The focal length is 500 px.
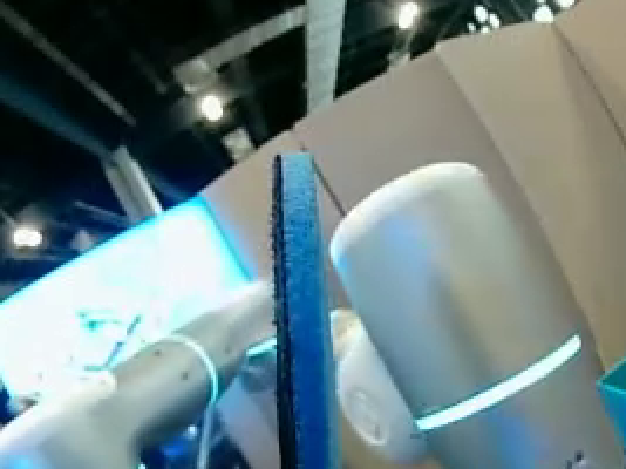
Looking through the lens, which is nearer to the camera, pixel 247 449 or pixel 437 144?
pixel 437 144

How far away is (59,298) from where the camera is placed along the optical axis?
1653mm

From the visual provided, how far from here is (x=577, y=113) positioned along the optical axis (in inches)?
78.28

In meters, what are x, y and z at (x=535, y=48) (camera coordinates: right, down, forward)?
(0.990, -0.917, 2.017)

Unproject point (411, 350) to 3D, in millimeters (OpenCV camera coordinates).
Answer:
(46, 53, 222)

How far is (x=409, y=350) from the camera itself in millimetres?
223

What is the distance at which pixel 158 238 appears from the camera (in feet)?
6.11

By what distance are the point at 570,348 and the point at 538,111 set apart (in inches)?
78.70

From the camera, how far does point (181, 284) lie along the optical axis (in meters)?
1.85

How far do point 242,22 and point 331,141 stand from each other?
164.59 inches

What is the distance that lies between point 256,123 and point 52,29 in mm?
2828

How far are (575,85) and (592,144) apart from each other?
30.1 cm

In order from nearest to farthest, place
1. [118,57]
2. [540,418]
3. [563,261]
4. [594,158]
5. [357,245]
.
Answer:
[540,418]
[357,245]
[563,261]
[594,158]
[118,57]

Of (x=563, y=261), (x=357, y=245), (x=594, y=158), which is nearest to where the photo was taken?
(x=357, y=245)

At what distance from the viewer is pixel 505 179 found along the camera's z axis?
1856mm

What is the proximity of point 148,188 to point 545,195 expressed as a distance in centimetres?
486.2

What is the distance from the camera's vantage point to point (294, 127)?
6.713 ft

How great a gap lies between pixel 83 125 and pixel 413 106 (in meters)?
4.53

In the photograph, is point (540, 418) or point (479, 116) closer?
point (540, 418)

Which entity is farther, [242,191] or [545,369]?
[242,191]

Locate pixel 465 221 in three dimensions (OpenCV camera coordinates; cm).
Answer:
(7.0, -0.8, 22.2)

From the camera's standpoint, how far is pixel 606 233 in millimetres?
1877

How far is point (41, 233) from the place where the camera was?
5451 mm
